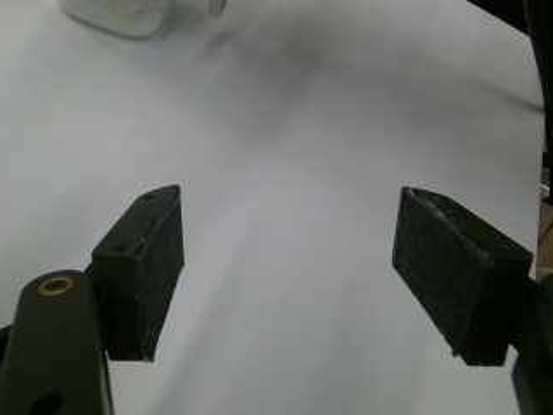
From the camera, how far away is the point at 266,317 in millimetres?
195

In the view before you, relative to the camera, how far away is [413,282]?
98 mm

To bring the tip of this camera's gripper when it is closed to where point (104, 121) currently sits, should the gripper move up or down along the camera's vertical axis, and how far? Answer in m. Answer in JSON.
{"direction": "up", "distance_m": 0.053}

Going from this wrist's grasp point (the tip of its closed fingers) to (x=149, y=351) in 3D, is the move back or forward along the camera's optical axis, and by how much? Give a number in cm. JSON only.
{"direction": "back", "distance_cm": 3.8}

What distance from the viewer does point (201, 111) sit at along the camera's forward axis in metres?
0.241

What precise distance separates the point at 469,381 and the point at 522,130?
22.8 centimetres

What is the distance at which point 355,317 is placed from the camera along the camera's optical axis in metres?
0.211

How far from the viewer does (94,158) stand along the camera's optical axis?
203mm

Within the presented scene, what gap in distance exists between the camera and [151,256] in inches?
2.98

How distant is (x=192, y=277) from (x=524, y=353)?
0.491 ft

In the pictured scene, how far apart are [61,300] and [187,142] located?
17.5 cm

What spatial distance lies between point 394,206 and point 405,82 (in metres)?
0.123

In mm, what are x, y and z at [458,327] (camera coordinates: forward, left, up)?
(80, -38, -25)

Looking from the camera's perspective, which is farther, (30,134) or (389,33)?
(389,33)

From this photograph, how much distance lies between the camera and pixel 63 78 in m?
0.220

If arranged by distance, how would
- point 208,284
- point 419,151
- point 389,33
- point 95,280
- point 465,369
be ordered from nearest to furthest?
1. point 95,280
2. point 208,284
3. point 465,369
4. point 419,151
5. point 389,33

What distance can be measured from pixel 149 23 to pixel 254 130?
112mm

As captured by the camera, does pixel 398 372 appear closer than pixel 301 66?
Yes

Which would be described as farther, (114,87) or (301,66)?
(301,66)

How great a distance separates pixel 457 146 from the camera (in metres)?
0.301

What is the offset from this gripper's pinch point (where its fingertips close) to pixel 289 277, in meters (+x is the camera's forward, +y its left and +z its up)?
(0.097, -0.004, -0.037)

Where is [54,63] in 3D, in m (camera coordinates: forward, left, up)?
(0.223, 0.138, 0.090)

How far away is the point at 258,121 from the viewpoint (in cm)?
25.2

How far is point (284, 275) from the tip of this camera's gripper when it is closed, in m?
0.103

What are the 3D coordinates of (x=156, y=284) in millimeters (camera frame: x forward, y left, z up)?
(78, 26, -16)

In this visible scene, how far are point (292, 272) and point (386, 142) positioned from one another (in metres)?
0.129

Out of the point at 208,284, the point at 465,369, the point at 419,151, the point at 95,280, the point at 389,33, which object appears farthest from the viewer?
the point at 389,33
